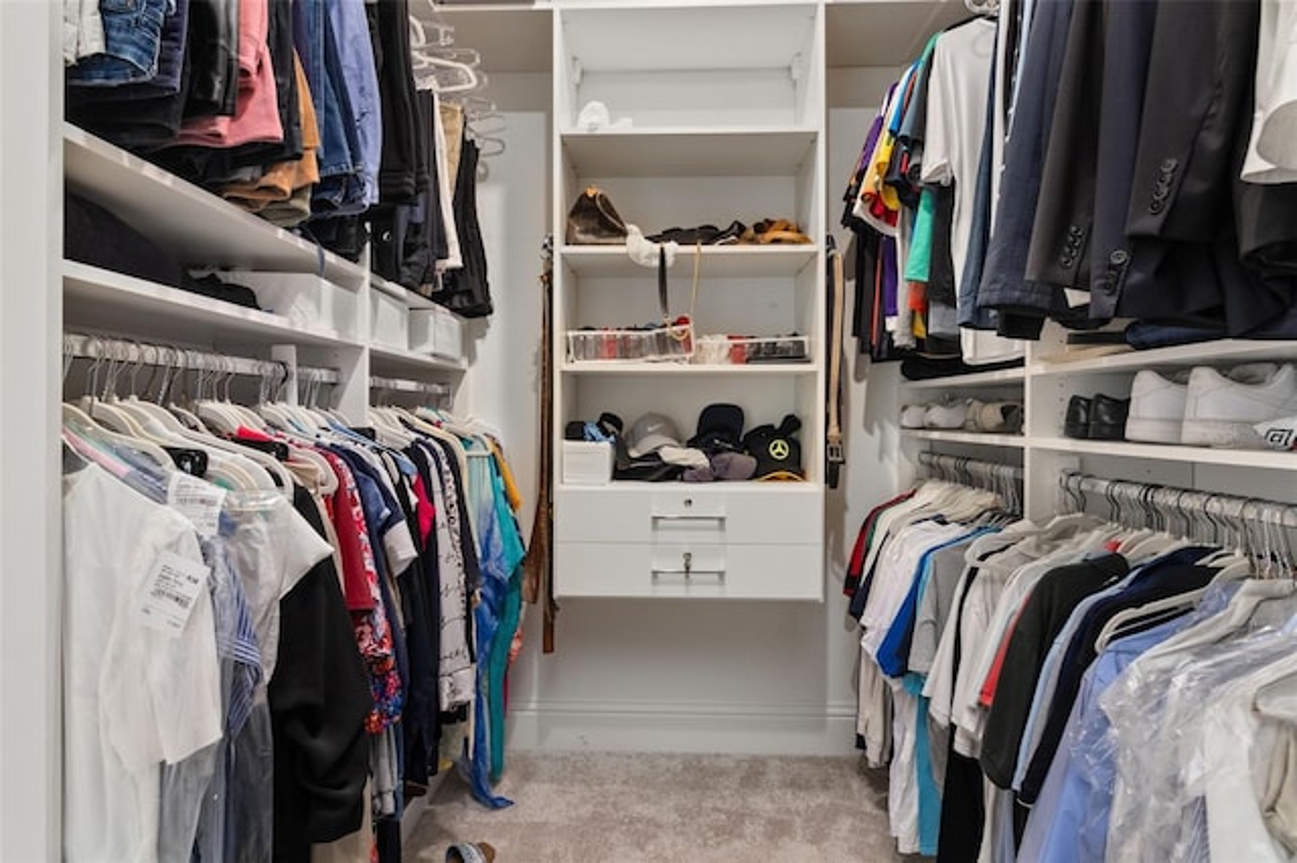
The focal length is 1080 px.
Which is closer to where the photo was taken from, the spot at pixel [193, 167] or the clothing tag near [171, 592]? clothing tag near [171, 592]
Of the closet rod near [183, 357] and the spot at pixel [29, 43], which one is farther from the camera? closet rod near [183, 357]
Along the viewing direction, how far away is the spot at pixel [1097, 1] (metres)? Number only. 1.71
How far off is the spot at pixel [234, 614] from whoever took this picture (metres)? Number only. 1.69
